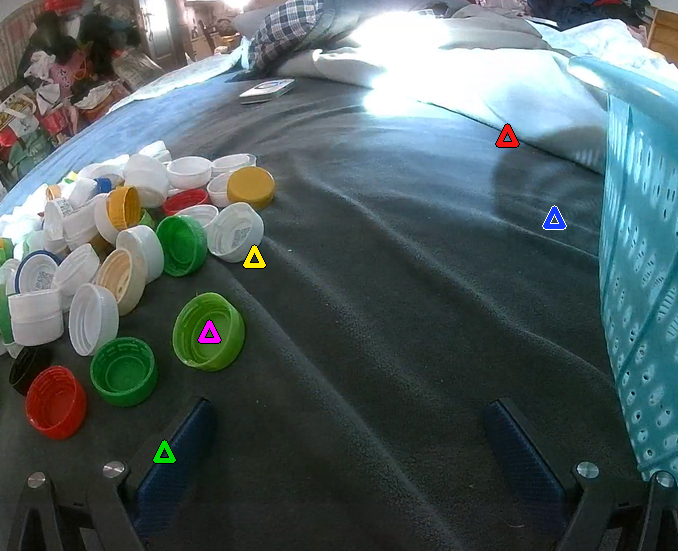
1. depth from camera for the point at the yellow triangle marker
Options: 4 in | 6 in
6 in
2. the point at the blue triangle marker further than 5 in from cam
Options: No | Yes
Yes
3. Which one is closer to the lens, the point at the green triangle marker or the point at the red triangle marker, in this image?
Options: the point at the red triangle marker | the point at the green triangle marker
the point at the green triangle marker
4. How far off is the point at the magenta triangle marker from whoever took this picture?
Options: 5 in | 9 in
5 in
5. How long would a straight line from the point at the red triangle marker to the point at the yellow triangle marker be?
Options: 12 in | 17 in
12 in
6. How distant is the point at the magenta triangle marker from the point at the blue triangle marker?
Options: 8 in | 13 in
8 in
